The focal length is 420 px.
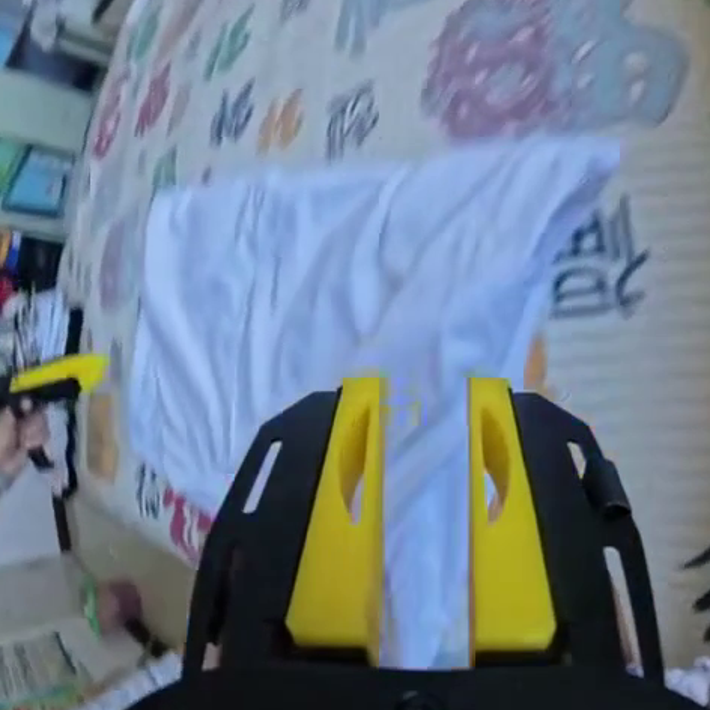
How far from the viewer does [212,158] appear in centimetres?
48.7

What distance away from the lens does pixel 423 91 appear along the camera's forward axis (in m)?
0.301

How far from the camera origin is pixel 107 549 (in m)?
2.149

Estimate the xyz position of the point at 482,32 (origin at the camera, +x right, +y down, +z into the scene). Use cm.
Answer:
(8.8, -25.8, 27.2)

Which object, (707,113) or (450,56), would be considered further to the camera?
(450,56)

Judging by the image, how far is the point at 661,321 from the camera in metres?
0.196

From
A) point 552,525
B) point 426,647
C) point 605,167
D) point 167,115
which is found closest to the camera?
point 552,525

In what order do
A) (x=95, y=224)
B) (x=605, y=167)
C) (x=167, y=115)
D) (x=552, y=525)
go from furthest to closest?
(x=95, y=224)
(x=167, y=115)
(x=605, y=167)
(x=552, y=525)

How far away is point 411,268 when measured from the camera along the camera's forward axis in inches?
11.83

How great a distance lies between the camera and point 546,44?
241 mm

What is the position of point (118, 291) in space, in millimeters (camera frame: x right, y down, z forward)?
(-403, -111, 668)

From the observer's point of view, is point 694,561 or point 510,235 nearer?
point 694,561

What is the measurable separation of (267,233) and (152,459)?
0.366 metres

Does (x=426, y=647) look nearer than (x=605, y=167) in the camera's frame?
No

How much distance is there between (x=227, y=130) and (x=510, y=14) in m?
0.343

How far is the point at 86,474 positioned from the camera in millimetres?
784

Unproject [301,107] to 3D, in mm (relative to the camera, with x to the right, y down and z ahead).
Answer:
(-61, -247, 392)

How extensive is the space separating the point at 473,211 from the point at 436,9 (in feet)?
0.684

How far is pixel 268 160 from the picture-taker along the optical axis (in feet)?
1.363

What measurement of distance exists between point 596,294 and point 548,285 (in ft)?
0.100

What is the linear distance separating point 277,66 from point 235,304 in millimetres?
276

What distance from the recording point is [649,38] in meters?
0.197

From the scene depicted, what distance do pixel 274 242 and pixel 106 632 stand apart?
7.520ft
